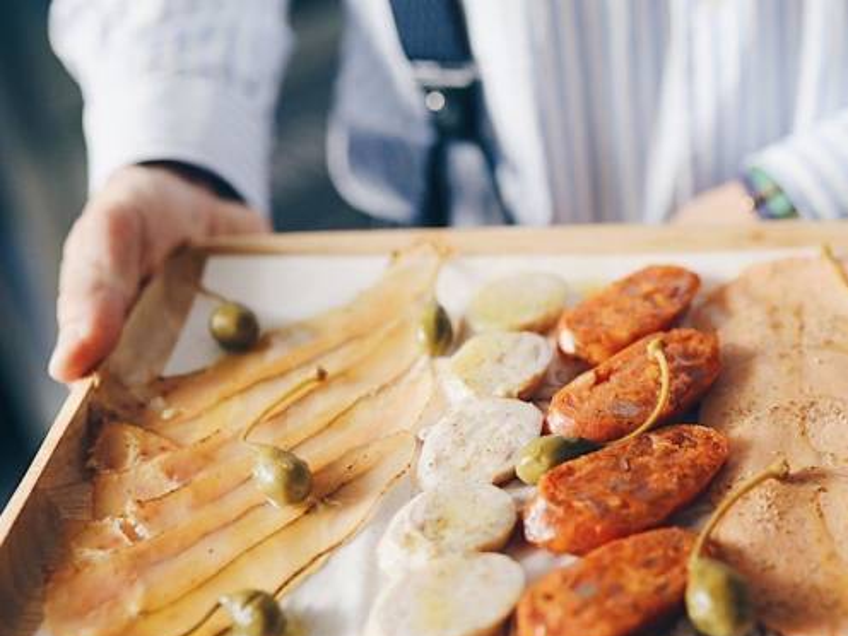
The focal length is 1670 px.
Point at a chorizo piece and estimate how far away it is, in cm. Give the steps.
Location: (623, 488)
Opposite edges: (525, 532), (725, 441)
Size in the image = √((725 − 525)² + (532 − 441)²) = 220 px
Physical size ≈ 6.9 cm
Depth = focal length × physical size / size in the image = 1670 × 6.9 / 220 = 52.4 cm
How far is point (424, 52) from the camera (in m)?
0.687
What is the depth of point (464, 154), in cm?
72.9
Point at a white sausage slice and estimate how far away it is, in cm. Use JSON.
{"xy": [440, 612], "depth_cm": 49.2}
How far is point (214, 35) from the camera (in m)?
0.716
